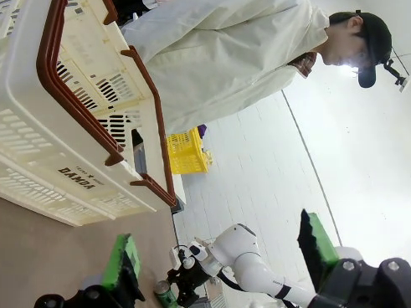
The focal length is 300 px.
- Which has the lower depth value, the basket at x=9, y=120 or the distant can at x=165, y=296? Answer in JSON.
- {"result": "basket"}
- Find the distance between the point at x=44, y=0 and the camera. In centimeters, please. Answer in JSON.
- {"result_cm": 23.3}
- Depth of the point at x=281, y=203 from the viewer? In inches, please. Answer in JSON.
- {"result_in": 180.7}
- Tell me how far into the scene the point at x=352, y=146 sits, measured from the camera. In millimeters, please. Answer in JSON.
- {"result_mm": 4631}
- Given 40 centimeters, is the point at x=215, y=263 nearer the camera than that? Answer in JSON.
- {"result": false}
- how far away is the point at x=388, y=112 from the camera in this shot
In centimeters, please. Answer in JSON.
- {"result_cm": 464.9}
